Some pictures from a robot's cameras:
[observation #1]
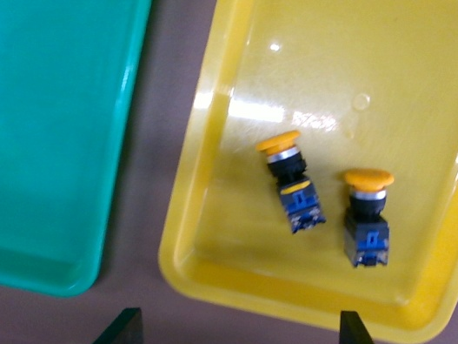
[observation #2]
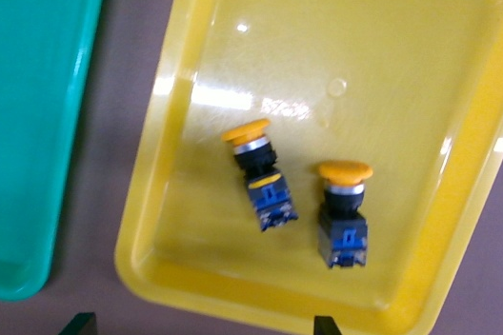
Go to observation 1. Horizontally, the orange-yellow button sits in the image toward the right.
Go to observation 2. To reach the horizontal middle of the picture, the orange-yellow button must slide left.
